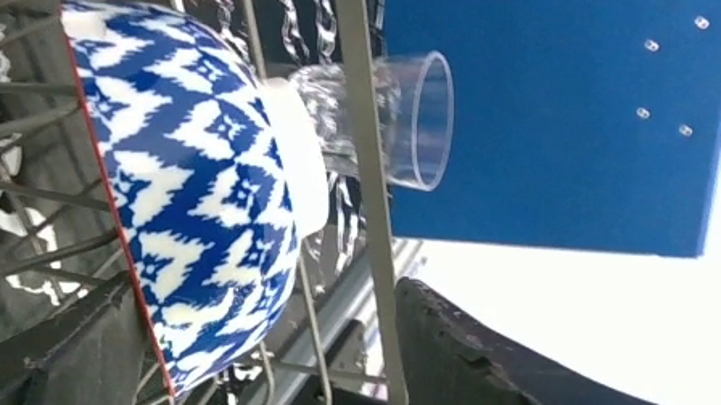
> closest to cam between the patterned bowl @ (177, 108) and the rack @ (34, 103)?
The patterned bowl
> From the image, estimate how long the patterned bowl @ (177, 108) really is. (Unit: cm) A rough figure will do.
9 cm
